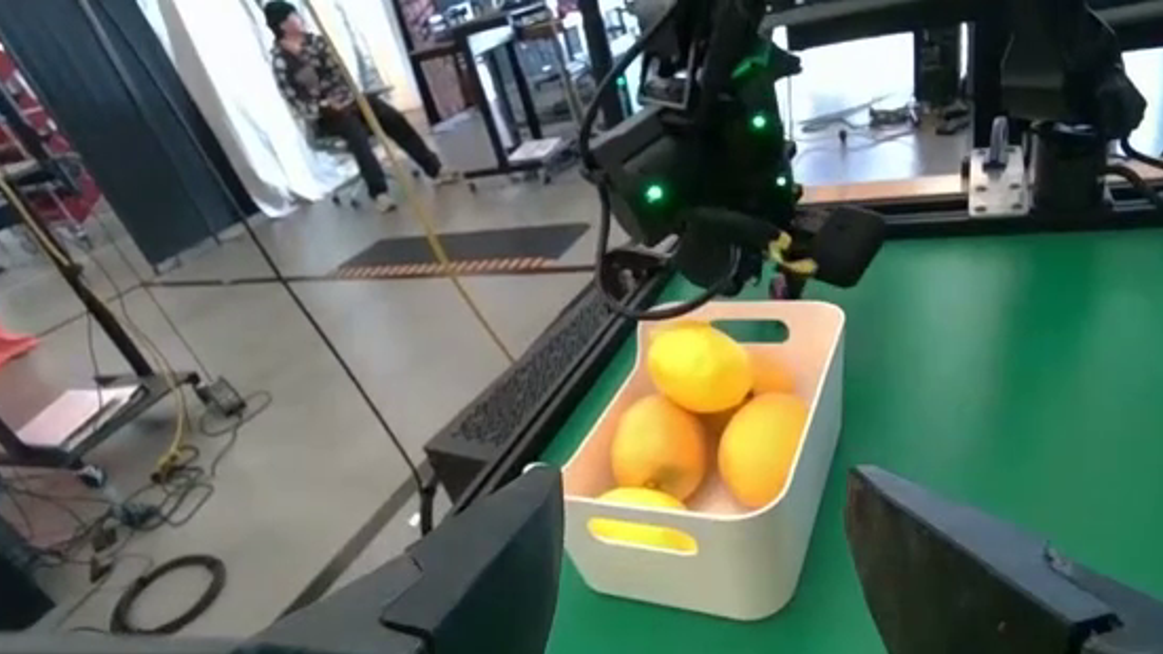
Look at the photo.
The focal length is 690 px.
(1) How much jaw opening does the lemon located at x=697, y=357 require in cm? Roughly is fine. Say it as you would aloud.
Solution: Six centimetres.
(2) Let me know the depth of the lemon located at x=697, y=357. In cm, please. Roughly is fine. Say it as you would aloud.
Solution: Thirty-nine centimetres.
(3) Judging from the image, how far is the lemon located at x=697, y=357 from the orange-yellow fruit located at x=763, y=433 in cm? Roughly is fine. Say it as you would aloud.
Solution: Six centimetres.
